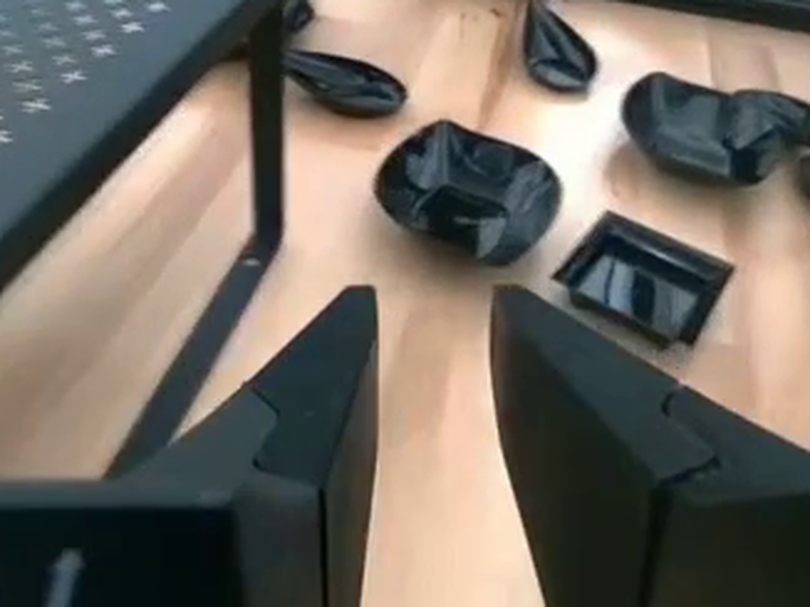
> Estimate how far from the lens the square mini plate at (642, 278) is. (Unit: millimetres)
~346 millimetres
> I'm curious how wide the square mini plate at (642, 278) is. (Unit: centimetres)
~6.1 centimetres
